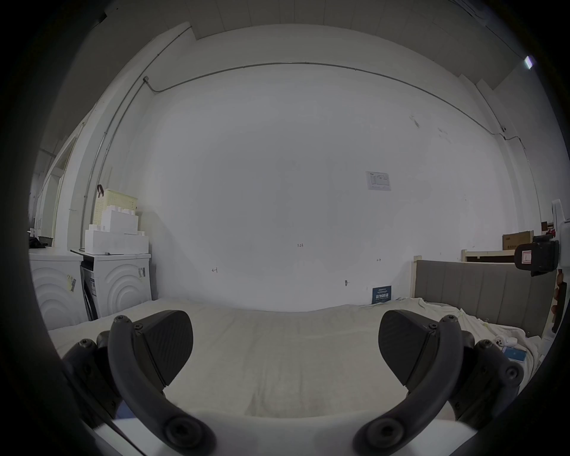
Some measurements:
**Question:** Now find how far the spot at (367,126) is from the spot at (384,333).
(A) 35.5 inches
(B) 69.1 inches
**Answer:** B

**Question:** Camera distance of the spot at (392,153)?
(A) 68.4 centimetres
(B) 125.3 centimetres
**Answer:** B

